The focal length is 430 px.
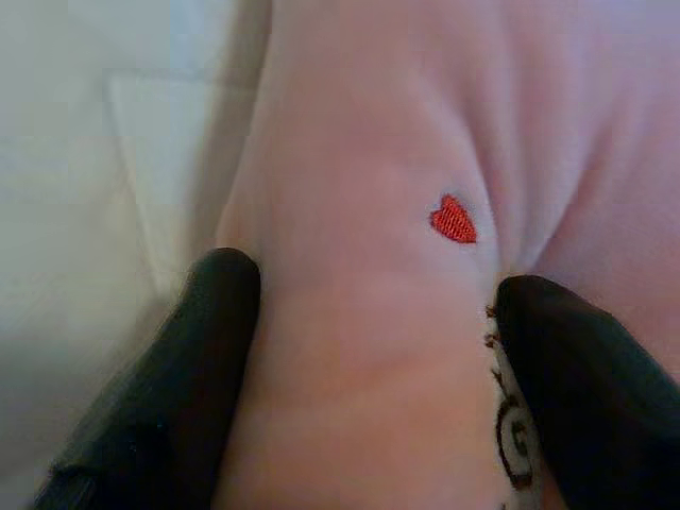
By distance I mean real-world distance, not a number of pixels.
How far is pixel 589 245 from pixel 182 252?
0.099 meters

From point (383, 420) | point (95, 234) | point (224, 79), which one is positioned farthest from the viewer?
point (224, 79)

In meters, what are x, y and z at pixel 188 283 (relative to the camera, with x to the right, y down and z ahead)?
(-0.029, 0.005, 0.081)

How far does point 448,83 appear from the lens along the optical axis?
0.083m

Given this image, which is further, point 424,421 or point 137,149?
point 137,149

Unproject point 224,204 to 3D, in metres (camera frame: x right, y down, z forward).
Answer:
(-0.036, -0.016, 0.131)

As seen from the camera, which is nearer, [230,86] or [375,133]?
[375,133]

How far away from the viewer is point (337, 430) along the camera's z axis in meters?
0.064

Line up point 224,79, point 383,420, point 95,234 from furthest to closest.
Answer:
point 224,79, point 95,234, point 383,420

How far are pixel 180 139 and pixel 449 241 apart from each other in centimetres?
8.7

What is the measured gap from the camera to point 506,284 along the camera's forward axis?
0.282 feet

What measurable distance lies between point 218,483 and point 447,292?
0.048m

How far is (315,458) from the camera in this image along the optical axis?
0.062 meters

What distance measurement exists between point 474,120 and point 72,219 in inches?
3.66

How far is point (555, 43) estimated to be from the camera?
83 millimetres

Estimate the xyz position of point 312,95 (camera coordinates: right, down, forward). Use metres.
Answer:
(-0.006, -0.033, 0.088)

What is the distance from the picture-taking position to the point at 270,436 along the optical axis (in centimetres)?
6.7

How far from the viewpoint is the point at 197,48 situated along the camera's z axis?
13.9 cm

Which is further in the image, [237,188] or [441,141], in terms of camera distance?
[237,188]

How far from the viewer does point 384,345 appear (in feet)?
0.229

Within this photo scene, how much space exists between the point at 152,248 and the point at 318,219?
5.5cm

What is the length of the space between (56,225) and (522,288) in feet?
0.337

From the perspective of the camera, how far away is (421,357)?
0.070 metres
